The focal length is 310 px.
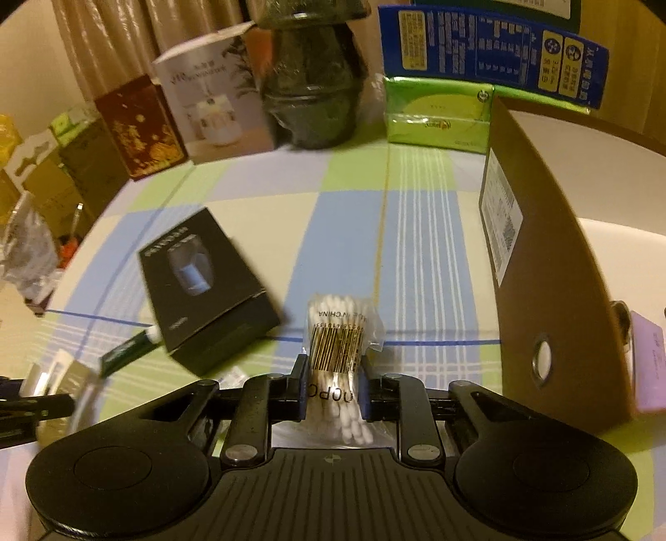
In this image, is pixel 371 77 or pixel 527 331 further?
pixel 371 77

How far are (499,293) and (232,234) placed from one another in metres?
0.25

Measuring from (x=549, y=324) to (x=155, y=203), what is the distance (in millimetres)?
445

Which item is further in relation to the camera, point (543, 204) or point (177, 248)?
point (177, 248)

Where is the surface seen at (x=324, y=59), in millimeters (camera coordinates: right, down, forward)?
(-8, -259, 283)

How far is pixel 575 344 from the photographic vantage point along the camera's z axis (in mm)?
90

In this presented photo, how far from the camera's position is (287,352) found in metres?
0.21

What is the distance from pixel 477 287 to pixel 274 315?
0.15 m

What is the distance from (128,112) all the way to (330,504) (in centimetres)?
49.8

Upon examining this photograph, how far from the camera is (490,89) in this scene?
26.5cm

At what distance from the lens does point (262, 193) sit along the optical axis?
0.34m

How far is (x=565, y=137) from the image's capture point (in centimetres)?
19.0

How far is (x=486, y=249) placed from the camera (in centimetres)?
24.5

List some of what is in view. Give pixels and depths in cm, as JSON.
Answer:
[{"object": "brown cardboard box", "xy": [541, 266], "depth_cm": 12.9}, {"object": "dark jar", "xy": [312, 83], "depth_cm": 29.9}]

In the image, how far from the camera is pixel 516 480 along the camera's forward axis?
0.142 feet

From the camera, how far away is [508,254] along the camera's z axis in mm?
183

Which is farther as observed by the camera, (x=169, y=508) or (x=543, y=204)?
(x=543, y=204)

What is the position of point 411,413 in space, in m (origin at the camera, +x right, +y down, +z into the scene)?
(0.020, 0.032, 0.074)
